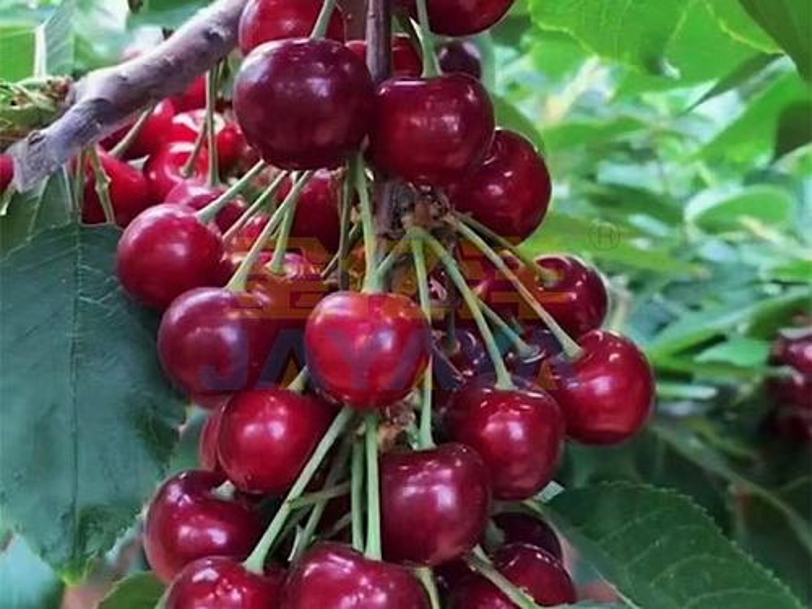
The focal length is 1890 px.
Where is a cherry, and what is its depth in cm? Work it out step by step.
Position in the image: (304, 103)
Edge pixels: (234, 85), (367, 117)
Span in pixels = √((367 − 234)² + (117 − 85)²) = 137 px
Actual span ≈ 2.6 cm
Distance = focal length × actual span ÷ span in pixels = 1890 × 2.6 ÷ 137 = 35.9 cm
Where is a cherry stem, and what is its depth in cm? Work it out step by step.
Position in the image: (298, 491)
Edge pixels: (249, 569), (348, 406)
Span in pixels = √((348 − 249)² + (569 − 406)²) = 191 px
Actual span ≈ 3.5 cm
Distance = focal length × actual span ÷ span in pixels = 1890 × 3.5 ÷ 191 = 34.6 cm
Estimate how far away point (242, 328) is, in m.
0.365
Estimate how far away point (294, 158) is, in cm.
36.1
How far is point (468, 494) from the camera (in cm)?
34.4
